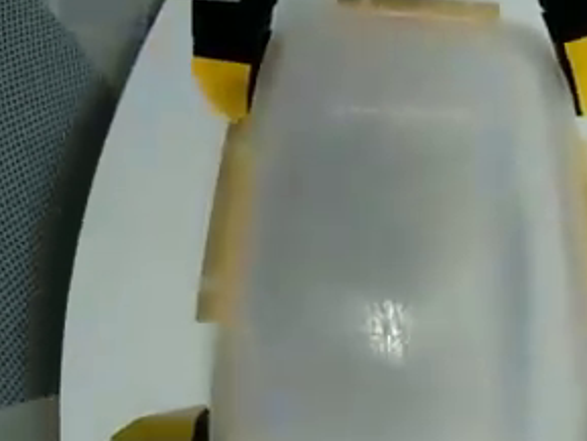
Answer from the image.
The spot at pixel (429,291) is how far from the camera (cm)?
That's 15.6cm.

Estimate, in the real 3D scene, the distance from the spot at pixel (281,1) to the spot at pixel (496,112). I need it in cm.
approx 16.1cm

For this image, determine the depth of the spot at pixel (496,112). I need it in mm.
174mm from the camera.

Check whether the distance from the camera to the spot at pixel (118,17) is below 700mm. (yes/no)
yes

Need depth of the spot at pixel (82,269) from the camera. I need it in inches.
The spot at pixel (82,269) sits about 8.2in away.

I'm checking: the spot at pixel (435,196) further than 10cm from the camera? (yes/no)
yes

